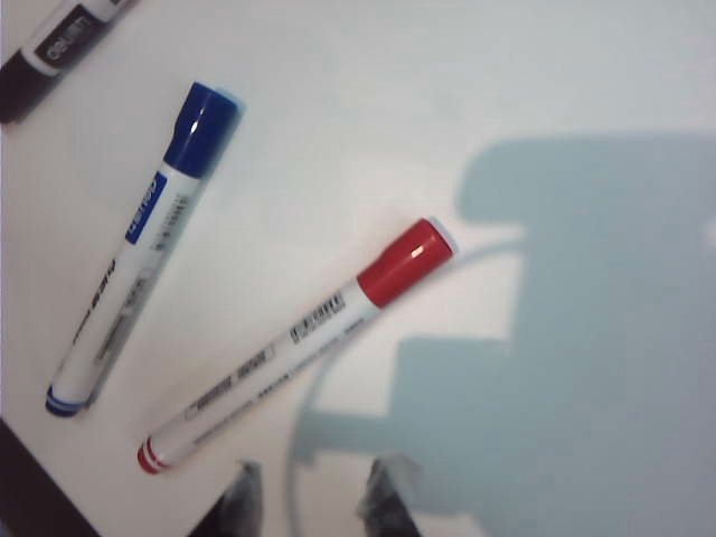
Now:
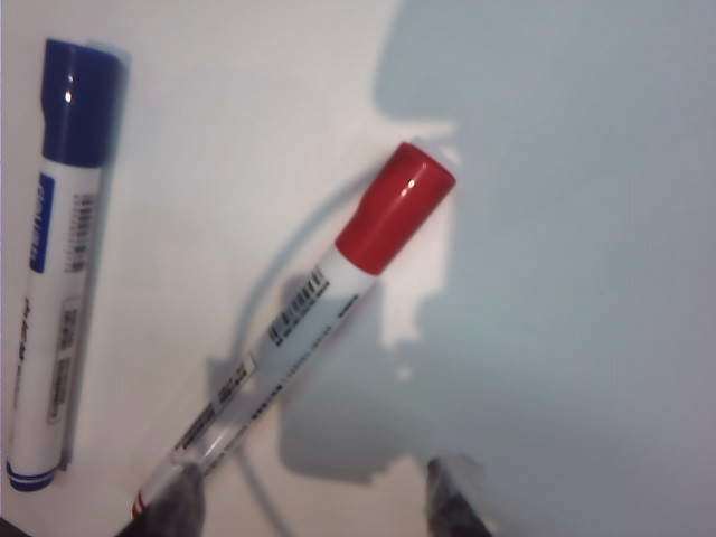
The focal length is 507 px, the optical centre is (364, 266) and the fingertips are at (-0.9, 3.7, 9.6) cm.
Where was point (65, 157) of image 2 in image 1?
[179, 165]
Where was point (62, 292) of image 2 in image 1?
[142, 263]
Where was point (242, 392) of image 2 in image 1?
[257, 373]
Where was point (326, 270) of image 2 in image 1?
[345, 294]
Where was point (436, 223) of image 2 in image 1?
[431, 282]
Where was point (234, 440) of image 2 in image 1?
[239, 410]
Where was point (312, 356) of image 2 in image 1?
[318, 358]
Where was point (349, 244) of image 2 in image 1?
[366, 281]
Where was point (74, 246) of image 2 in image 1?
[163, 231]
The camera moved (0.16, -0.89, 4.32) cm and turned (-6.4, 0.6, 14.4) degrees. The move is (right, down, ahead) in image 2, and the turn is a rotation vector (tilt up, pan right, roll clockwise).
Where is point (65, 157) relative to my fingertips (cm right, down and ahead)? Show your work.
In image 1: (179, 165)
Lens distortion: small
Without the rotation = (179, 165) rotated by (6.4, -0.6, -14.4) degrees = (141, 157)
Parallax in x = 141 - 65 = 76 px
Pixels from centre = 141 - 364 = -223 px
Depth = (focal length × move right - pixels from centre × move ahead) / parallax = (507 × 0.16 - (-223) × 4.32) / 76 = (81.12 - (-963.36)) / 76 = 1044.48 / 76 = 13.7 cm
Right of the camera = (x - centre x) × depth / focal length = (65 - 364) × 13.7 / 507 = -8.1 cm
Down from the camera = (y - centre y) × depth / focal length = (157 - 266) × 13.7 / 507 = -2.9 cm
Offset = (right, down, depth) - fingertips = (-8.1, -2.9, 13.7) - (-0.9, 3.7, 9.6) = (-7.2, -6.6, 4.1) cm
Between the fingers? no
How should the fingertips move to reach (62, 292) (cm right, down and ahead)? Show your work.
In image 1: (142, 263)
Lens distortion: small
Without the rotation = (142, 263) rotated by (6.4, -0.6, -14.4) degrees = (135, 263)
Parallax in x = 135 - 62 = 73 px
Pixels from centre = 135 - 364 = -229 px
Depth = (focal length × move right - pixels from centre × move ahead) / parallax = (507 × 0.16 - (-229) × 4.32) / 73 = (81.12 - (-989.28)) / 73 = 1070.4 / 73 = 14.7 cm
Right of the camera = (x - centre x) × depth / focal length = (62 - 364) × 14.7 / 507 = -8.8 cm
Down from the camera = (y - centre y) × depth / focal length = (292 - 266) × 14.7 / 507 = 0.8 cm
Offset = (right, down, depth) - fingertips = (-8.8, 0.8, 14.7) - (-0.9, 3.7, 9.6) = (-7.9, -2.9, 5.1) cm
Between the fingers? no
